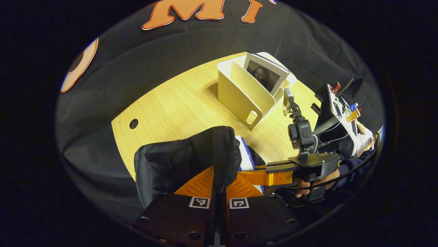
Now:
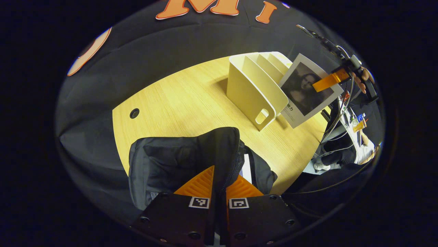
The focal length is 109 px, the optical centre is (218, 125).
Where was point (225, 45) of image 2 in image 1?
[213, 49]
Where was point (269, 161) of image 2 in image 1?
[263, 157]
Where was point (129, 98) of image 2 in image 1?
[126, 109]
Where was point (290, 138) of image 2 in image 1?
[281, 134]
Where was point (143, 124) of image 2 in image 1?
[143, 133]
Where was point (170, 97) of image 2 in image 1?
[165, 105]
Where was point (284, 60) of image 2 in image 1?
[271, 60]
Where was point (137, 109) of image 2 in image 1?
[135, 120]
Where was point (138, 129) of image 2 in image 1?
[139, 138]
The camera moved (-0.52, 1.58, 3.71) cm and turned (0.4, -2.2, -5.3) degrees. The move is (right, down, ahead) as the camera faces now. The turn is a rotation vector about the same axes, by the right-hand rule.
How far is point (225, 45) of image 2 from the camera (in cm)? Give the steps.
In image 1: (213, 49)
Lens distortion: too large to triangulate
Estimated depth: about 47.5 cm
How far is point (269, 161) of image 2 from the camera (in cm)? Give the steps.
In image 1: (263, 157)
Lens distortion: too large to triangulate
Estimated depth: about 33.6 cm
